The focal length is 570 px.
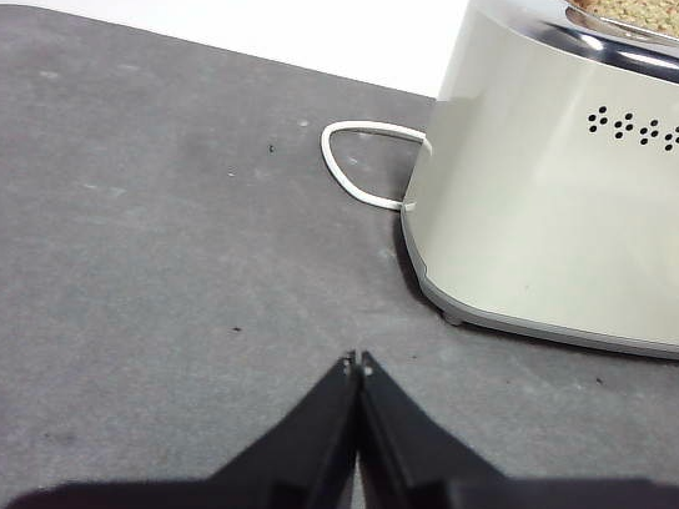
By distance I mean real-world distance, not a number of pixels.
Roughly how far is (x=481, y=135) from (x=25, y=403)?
0.25m

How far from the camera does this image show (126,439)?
0.25 metres

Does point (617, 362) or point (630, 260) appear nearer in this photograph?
point (630, 260)

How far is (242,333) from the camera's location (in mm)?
313

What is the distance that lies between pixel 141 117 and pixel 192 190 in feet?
0.43

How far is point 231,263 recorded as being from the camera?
14.25 inches

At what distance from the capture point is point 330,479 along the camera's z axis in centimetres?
9.0

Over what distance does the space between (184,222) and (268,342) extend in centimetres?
12.5

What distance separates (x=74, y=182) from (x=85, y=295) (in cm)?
12.3

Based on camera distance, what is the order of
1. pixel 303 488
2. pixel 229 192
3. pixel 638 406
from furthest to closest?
pixel 229 192 → pixel 638 406 → pixel 303 488

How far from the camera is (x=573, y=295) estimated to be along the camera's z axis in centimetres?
32.8

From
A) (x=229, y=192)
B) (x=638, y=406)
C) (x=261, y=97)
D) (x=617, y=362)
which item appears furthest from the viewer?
(x=261, y=97)

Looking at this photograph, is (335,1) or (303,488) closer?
(303,488)

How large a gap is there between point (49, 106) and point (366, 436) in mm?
486

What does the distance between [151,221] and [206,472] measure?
0.639 feet

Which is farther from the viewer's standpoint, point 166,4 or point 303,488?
point 166,4

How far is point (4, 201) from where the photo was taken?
1.200 ft

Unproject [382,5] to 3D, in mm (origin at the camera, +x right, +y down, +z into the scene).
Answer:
(56, -321, 734)

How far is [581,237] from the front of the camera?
1.002ft

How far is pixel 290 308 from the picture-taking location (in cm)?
33.8

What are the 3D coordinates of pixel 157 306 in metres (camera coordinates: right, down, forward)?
(-0.100, 0.029, 0.316)

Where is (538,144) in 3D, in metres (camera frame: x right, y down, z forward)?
(0.099, -0.055, 0.281)

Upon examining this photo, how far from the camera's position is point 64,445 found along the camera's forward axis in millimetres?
238
